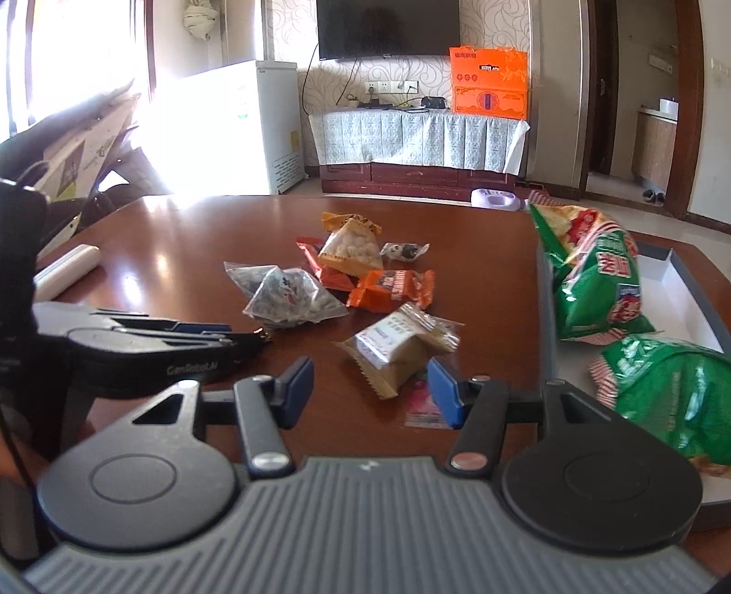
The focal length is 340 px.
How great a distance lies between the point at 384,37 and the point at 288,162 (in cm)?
105.7

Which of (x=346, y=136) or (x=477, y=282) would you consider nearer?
(x=477, y=282)

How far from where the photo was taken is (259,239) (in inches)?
16.31

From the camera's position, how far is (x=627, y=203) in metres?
1.956

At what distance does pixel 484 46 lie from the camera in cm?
169.7

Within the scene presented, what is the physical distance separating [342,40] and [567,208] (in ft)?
7.399

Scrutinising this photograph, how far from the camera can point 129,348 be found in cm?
11.3

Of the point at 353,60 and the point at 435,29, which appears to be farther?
the point at 353,60

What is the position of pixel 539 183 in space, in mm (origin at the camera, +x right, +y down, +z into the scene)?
(1131, -658, 2037)

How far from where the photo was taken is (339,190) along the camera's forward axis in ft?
6.797

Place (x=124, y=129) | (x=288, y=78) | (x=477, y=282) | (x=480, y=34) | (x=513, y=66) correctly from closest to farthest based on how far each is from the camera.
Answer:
(x=477, y=282), (x=124, y=129), (x=513, y=66), (x=480, y=34), (x=288, y=78)

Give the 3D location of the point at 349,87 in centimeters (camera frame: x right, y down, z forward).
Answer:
(-16.2, -133.9, 207.7)

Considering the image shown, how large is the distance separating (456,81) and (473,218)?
149.5 cm

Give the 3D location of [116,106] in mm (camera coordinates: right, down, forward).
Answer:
(-920, -627, 834)

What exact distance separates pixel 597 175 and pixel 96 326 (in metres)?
3.645

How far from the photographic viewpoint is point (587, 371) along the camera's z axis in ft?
0.646

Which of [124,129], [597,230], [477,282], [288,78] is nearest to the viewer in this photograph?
[597,230]

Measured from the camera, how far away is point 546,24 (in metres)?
1.454

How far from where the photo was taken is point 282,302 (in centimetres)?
25.5

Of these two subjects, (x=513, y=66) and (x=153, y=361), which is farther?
(x=513, y=66)

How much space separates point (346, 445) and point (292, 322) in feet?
0.366

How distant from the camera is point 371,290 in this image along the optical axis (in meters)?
0.263

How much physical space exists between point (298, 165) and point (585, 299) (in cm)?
232.0
